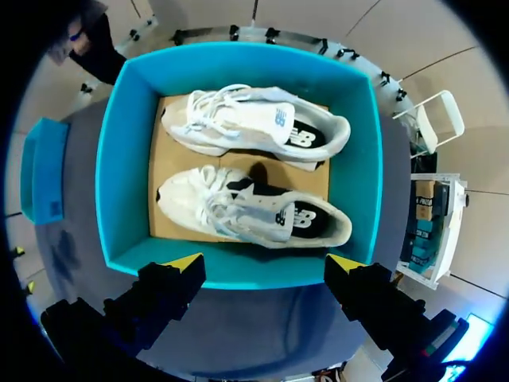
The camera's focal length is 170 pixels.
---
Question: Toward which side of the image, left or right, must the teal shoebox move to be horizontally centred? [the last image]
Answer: Right.

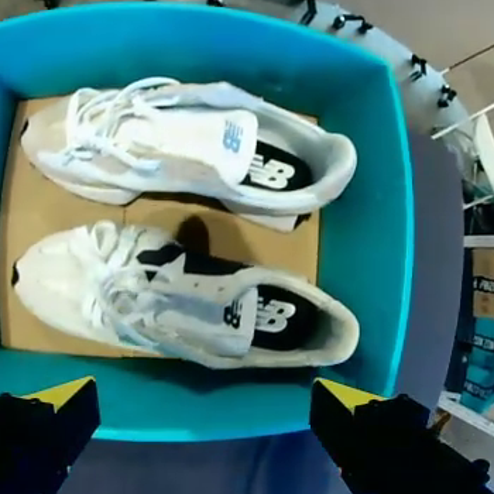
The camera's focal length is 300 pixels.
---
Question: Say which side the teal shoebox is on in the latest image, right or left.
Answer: Left.

